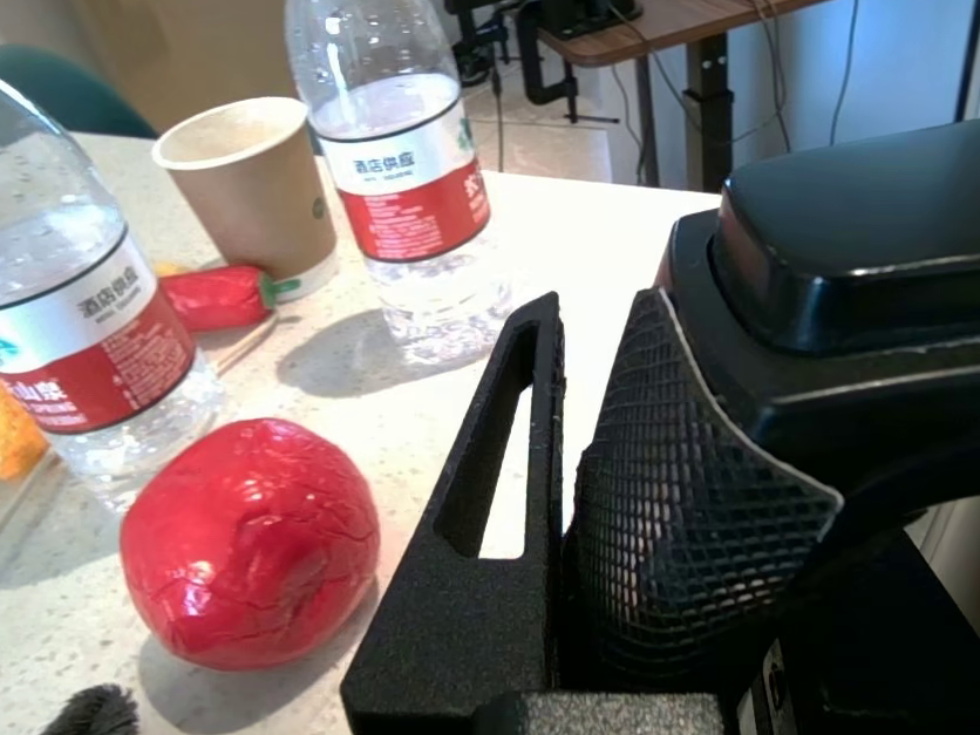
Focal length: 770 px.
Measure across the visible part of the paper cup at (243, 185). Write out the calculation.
Real size ≈ 11.5 cm
Opposite edges: (220, 107), (278, 303)
Apparent size = √((278 − 220)² + (303 − 107)²) = 204 px
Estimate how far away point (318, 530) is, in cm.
23.7
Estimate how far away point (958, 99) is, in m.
1.345
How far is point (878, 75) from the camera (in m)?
1.377
